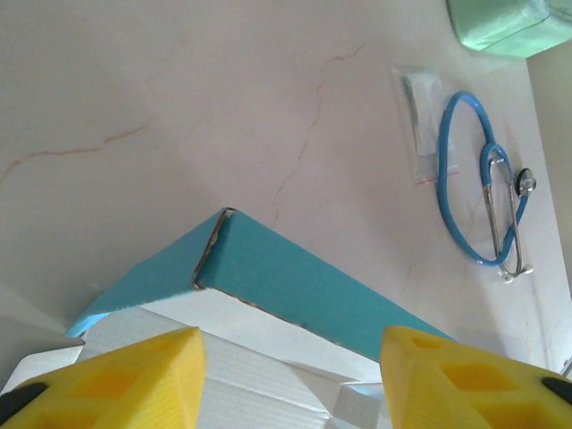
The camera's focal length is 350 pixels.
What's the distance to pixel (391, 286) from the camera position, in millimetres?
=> Approximately 329 millimetres
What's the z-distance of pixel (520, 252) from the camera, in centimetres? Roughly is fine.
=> Approximately 47 centimetres
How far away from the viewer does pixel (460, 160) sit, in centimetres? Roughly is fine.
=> Approximately 42 centimetres
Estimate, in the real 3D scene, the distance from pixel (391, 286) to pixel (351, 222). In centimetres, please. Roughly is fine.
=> Approximately 8 centimetres
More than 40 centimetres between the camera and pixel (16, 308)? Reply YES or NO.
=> NO
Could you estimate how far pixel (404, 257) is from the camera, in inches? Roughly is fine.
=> Approximately 14 inches
